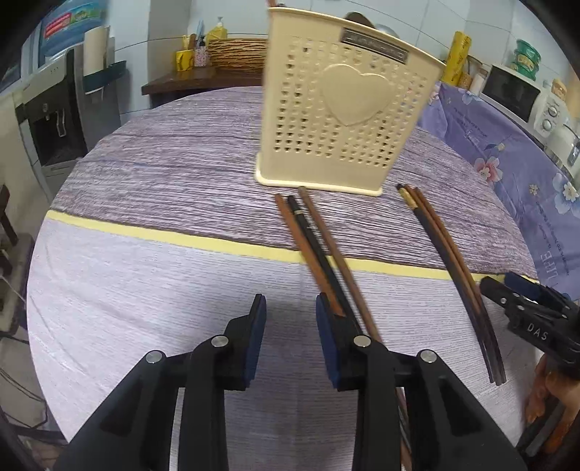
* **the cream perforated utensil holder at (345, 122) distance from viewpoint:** 15.3 centimeters.
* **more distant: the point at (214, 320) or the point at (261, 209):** The point at (261, 209).
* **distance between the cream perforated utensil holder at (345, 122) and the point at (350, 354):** 15.9 centimeters.
